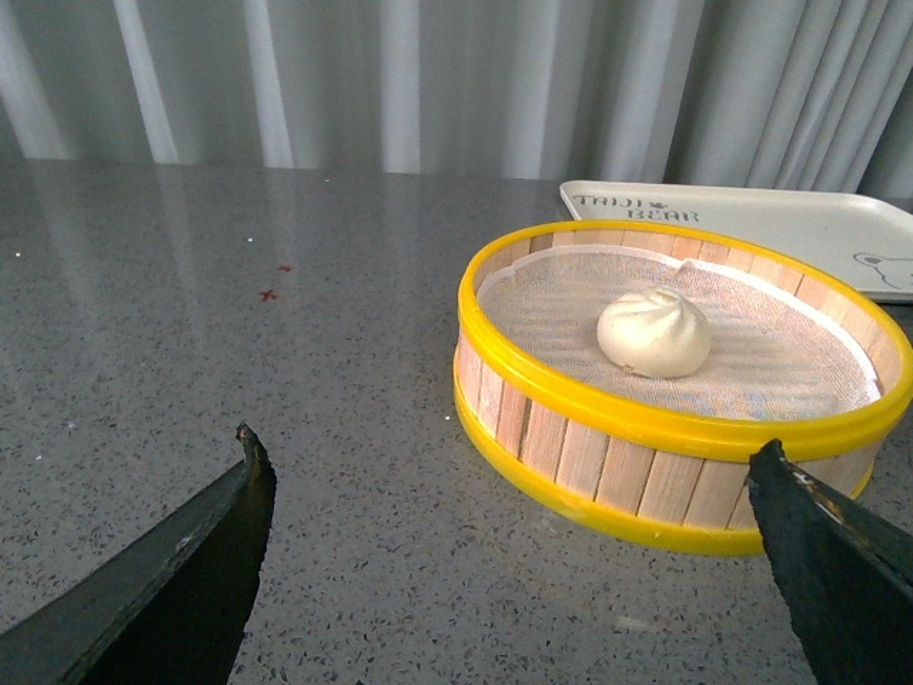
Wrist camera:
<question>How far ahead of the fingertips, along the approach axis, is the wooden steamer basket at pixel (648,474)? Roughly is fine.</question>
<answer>88 mm</answer>
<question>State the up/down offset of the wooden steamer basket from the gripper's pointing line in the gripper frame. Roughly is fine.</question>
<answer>down by 81 mm</answer>
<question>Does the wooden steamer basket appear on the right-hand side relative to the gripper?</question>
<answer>yep</answer>
